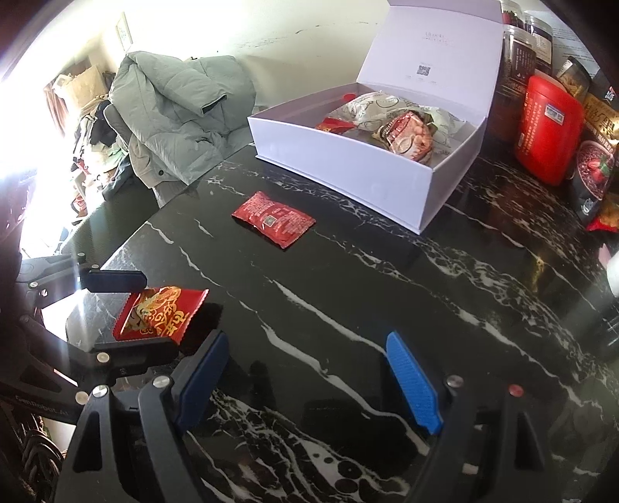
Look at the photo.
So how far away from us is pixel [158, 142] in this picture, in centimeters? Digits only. 51.0
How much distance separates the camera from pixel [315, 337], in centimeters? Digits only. 14.1
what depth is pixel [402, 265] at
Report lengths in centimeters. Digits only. 16.2
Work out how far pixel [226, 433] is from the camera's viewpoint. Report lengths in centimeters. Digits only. 11.0
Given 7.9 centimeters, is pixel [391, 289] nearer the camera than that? no
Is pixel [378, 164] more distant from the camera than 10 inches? no
